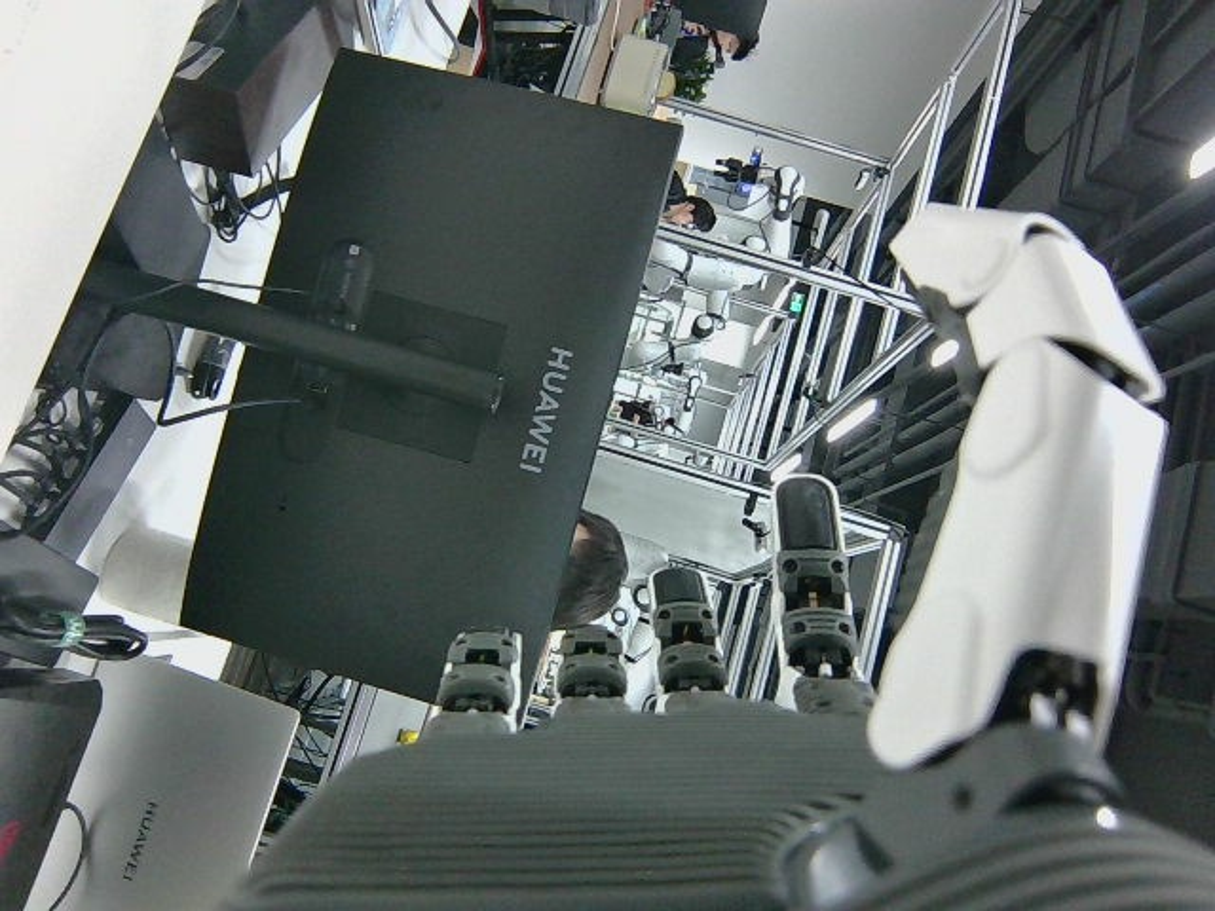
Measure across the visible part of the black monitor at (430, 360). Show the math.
True span ≈ 52.4 cm
Edges: (347, 675), (504, 88)
Span in the image = √((504 − 347)² + (675 − 88)²) = 608 px
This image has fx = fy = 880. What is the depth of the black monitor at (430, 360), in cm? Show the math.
Distance = focal length × true span ÷ span in the image = 880 × 52.4 ÷ 608 = 75.8 cm
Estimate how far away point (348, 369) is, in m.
0.675
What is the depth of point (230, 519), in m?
0.761
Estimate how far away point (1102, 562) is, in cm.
8.2
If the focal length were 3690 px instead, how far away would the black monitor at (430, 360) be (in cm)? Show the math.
Distance = focal length × true span ÷ span in the image = 3690 × 52.4 ÷ 608 = 318.0 cm
